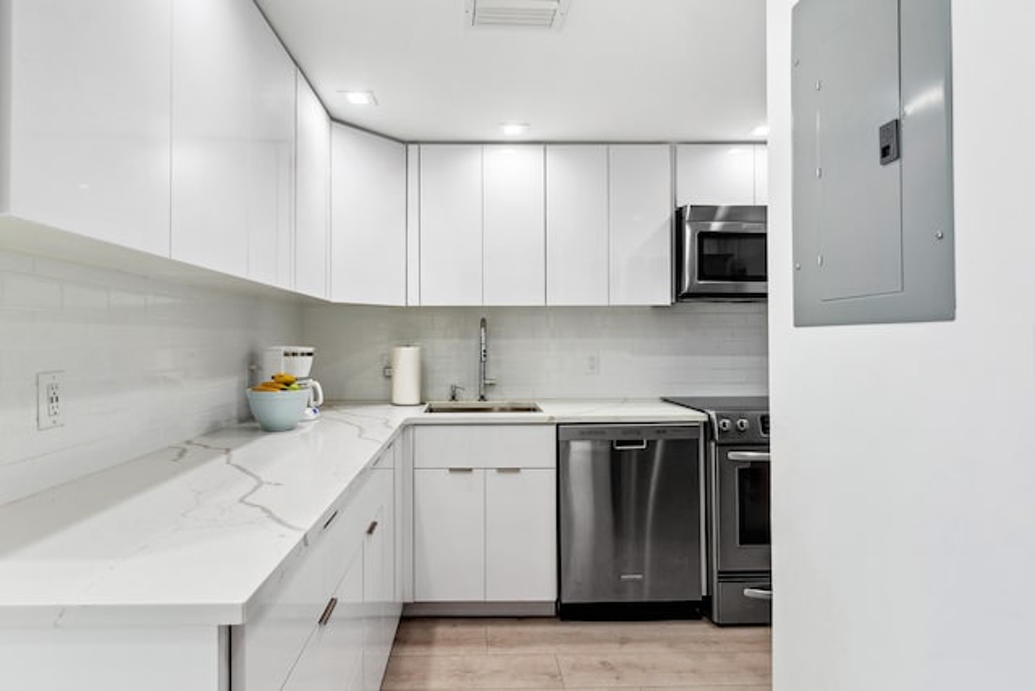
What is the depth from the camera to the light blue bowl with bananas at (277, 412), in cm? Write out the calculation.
Edge pixels: (248, 403), (308, 403)
Actual span across the view ≈ 21.9 cm
Span in the image = 308 - 248 = 60 px
Focal length ≈ 600 px
Distance = focal length · actual span / span in the image = 600 · 21.9 / 60 = 219.0 cm
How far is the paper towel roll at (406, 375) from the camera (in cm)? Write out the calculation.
Edge pixels: (407, 344), (407, 406)
Actual span across the view ≈ 32.0 cm
Span in the image = 406 - 344 = 62 px
Distance = focal length · actual span / span in the image = 600 · 32.0 / 62 = 309.7 cm
